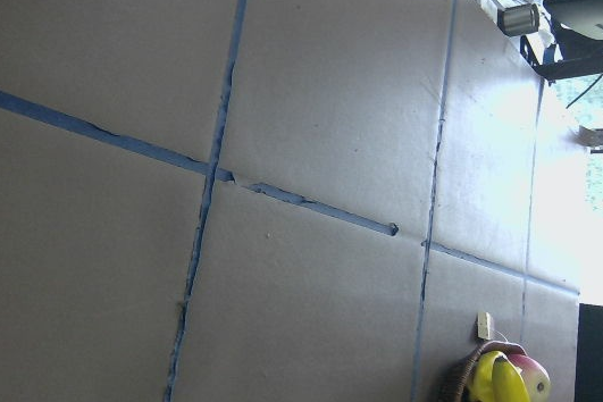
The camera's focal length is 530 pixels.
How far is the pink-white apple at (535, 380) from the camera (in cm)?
75.9
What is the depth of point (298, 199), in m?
0.514
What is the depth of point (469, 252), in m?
0.799
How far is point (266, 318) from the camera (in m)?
0.476
